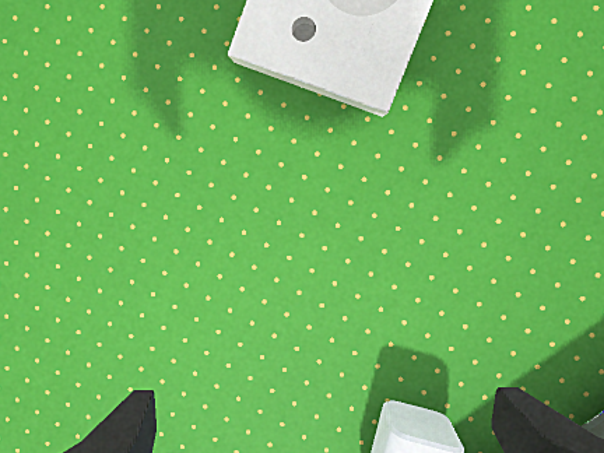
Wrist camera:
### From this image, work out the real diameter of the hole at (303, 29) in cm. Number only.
0.9

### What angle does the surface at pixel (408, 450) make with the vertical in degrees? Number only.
87

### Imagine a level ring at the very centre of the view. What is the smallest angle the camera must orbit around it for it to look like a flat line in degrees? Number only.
83

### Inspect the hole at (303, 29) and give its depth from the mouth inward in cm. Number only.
1.0

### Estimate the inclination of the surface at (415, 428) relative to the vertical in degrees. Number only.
0

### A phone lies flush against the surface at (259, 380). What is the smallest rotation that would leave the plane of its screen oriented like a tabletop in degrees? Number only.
0

